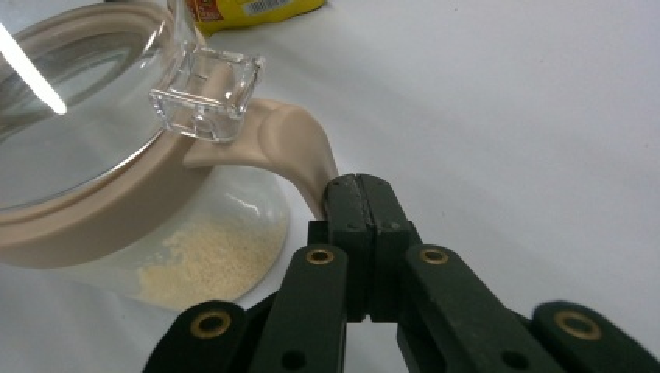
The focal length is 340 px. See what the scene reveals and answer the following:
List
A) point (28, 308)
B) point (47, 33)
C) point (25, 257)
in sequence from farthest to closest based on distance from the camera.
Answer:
point (28, 308) → point (47, 33) → point (25, 257)

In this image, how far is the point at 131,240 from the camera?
7.9cm

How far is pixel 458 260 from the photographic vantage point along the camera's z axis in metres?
0.070

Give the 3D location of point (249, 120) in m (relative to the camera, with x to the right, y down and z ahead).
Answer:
(-0.018, -0.015, 0.077)

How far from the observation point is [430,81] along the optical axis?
193 mm

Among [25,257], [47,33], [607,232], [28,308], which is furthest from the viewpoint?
[28,308]

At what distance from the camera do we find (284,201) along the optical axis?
169 millimetres

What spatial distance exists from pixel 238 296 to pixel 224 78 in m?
0.106

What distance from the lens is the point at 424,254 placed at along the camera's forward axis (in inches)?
2.82

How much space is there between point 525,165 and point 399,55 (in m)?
0.099

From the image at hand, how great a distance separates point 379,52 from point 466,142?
0.272ft

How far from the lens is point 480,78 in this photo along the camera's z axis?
0.189m

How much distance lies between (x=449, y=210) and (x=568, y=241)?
0.160 ft

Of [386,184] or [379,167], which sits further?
[379,167]

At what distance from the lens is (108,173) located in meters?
0.072

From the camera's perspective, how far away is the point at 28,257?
0.239ft

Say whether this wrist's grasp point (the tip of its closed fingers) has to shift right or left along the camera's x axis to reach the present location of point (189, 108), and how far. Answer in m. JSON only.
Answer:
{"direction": "left", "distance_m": 0.037}

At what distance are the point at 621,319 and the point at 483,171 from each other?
0.076 m

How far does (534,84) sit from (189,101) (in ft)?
0.604

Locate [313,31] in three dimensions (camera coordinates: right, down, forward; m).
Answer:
(-0.011, -0.105, 0.229)

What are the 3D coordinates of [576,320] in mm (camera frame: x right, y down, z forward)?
(40, 22, 55)

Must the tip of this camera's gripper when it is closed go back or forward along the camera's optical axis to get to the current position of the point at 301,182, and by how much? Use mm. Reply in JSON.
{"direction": "back", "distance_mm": 40}

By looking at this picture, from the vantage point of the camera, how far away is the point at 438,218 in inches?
6.02

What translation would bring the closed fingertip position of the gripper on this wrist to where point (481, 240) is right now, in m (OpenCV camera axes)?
(0.057, 0.017, 0.033)

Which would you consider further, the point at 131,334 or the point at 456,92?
the point at 456,92

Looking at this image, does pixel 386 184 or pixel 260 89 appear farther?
pixel 260 89

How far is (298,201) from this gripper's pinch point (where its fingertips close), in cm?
6.1
